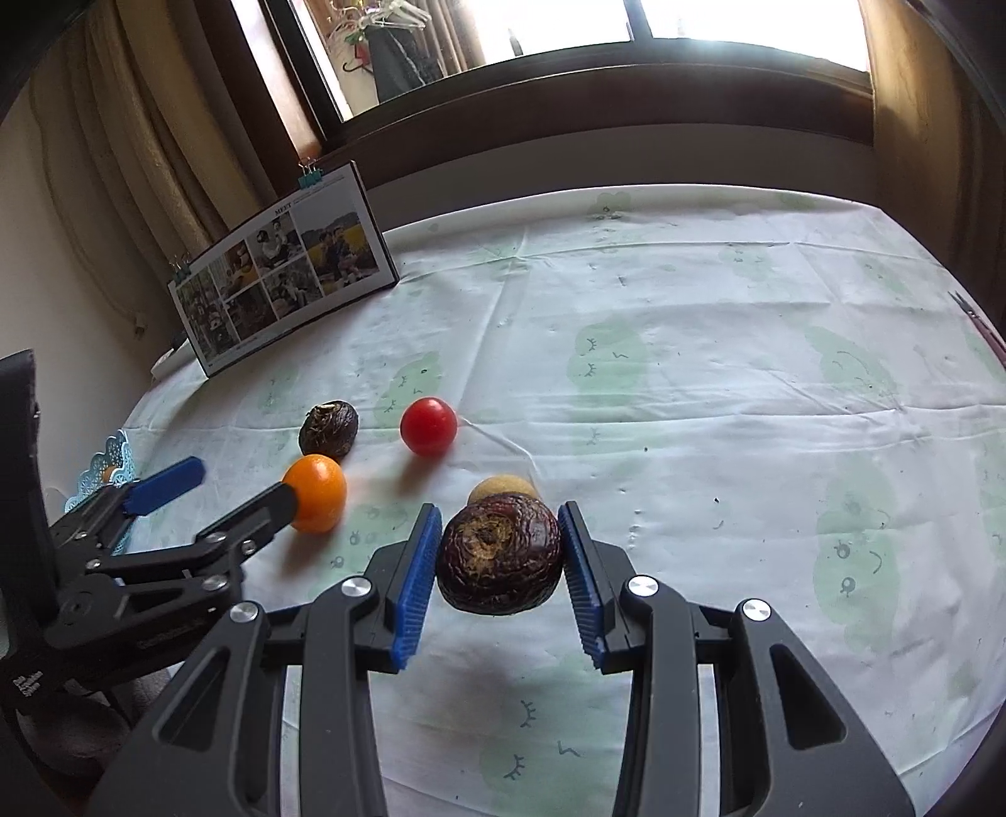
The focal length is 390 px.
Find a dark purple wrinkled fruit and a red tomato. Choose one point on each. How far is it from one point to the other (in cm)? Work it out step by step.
Dark purple wrinkled fruit: at (501, 548), depth ≈ 9.8 cm
Red tomato: at (427, 427), depth ≈ 18.6 cm
Gap in the image plane ≈ 4.6 cm
Depth gap = 18.6 - 9.8 = 8.8 cm
Total distance = √(gap in the image plane² + depth gap²) = √(4.6² + 8.8²) = 9.9 cm
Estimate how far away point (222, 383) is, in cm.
36.8
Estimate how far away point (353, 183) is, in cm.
31.8
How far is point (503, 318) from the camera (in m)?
0.263
